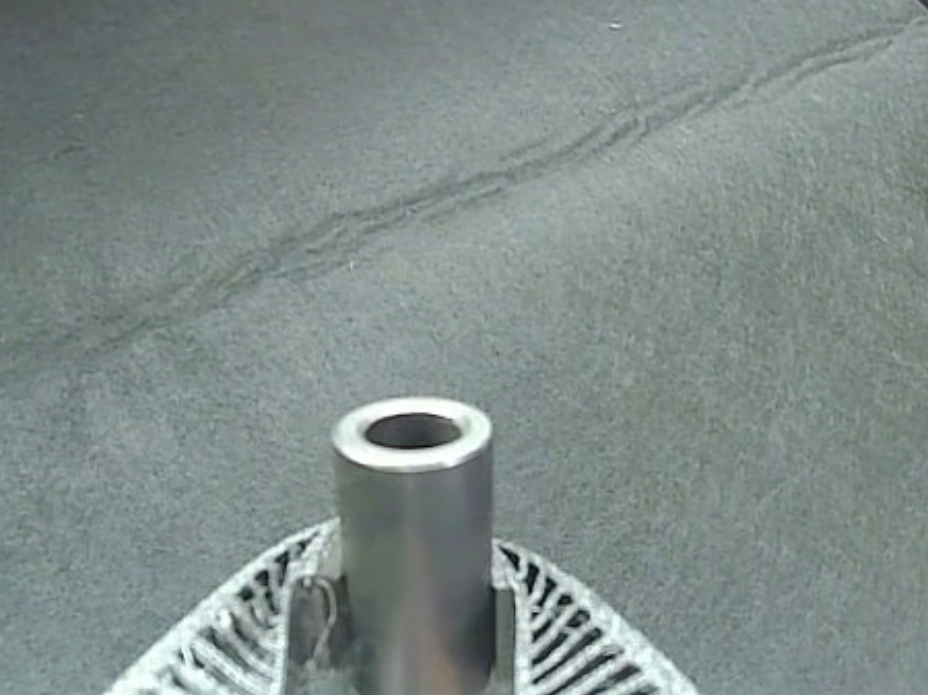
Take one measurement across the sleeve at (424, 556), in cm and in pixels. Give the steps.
Real span ≈ 2.0 cm
Edge pixels: (341, 556), (491, 556)
Apparent span = 491 - 341 = 150 px
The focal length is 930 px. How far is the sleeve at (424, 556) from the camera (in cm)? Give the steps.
Distance from the camera = focal length × real span / apparent span = 930 × 2.0 / 150 = 12.4 cm
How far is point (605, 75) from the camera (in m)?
0.395
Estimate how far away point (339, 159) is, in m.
0.344
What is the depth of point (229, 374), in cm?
28.9
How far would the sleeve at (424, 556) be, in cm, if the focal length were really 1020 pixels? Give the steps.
Distance from the camera = focal length × real span / apparent span = 1020 × 2.0 / 150 = 13.6 cm
